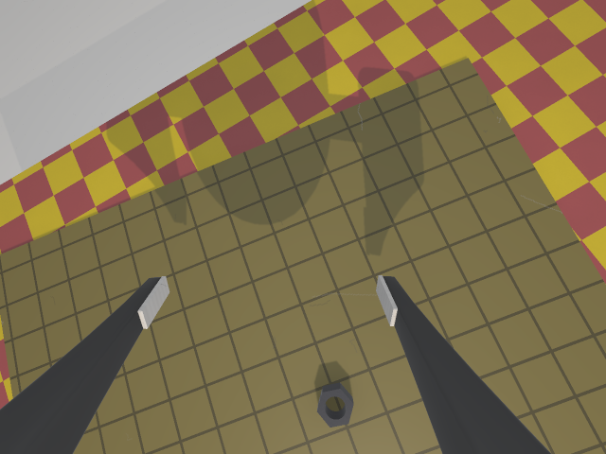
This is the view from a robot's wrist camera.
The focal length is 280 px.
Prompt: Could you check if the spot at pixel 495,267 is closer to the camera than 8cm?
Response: No

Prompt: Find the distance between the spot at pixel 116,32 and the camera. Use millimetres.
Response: 1364mm

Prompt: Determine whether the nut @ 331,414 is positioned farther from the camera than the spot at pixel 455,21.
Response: No

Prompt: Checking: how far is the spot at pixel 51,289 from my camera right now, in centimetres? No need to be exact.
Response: 17cm

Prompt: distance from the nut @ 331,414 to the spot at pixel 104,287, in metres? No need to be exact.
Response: 0.15m

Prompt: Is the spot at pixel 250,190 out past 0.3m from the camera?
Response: No

